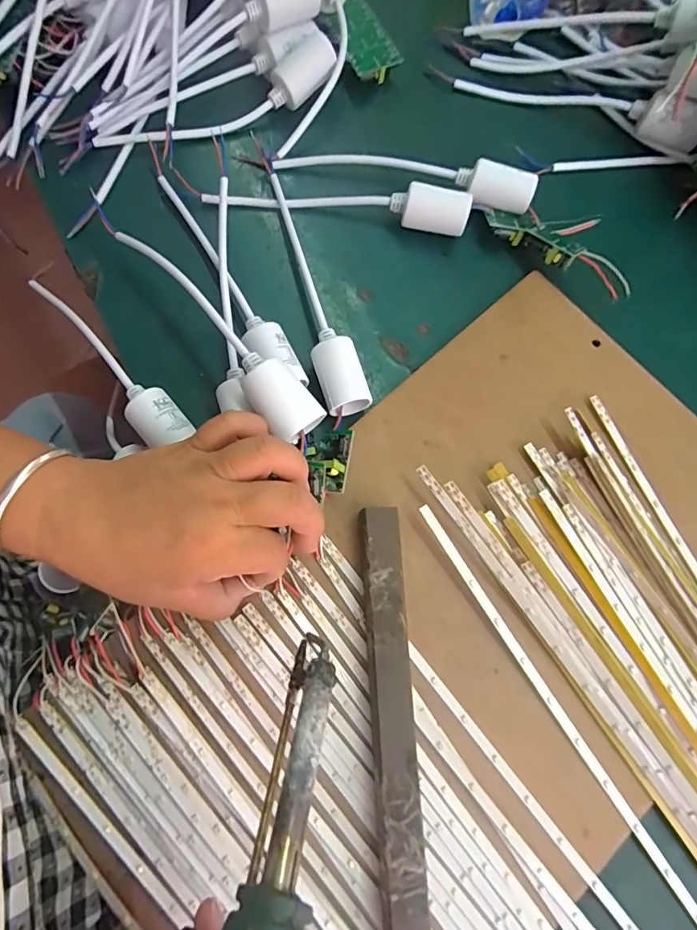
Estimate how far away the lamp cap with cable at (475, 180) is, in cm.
34.0
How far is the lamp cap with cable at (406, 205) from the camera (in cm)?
33.6
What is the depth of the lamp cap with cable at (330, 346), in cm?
32.0
